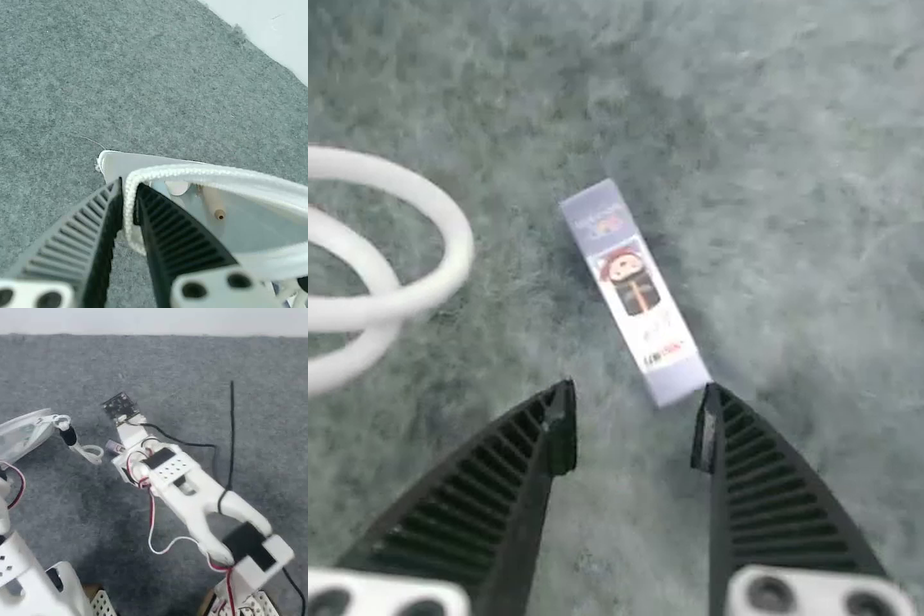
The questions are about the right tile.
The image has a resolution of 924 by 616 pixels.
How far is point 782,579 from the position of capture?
73mm

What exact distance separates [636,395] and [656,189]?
0.060m

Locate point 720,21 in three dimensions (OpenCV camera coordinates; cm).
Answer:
(3.2, -8.8, 17.7)

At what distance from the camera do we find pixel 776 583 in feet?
0.239

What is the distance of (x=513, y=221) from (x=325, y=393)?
0.072 meters

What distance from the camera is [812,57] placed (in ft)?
0.571

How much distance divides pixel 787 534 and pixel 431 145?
0.144 metres

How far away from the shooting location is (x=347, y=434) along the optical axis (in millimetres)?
164

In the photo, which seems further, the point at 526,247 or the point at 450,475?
the point at 526,247

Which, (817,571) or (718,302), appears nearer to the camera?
(817,571)

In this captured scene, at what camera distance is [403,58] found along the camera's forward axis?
17.8 centimetres

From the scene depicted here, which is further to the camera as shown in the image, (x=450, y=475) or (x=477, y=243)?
(x=477, y=243)

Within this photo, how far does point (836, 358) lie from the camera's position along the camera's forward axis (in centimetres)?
16.2

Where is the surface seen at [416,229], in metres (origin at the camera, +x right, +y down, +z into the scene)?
(-0.059, -0.023, 0.171)

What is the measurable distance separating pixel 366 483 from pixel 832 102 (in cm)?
17.3

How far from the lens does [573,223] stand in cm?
15.8

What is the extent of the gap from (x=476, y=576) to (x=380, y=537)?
0.64 inches

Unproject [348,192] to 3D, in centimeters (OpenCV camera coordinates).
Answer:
(-7.9, -3.4, 17.3)

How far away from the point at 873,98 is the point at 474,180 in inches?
4.75

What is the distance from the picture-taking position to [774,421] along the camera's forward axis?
0.525 feet

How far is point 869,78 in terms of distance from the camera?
0.566 feet
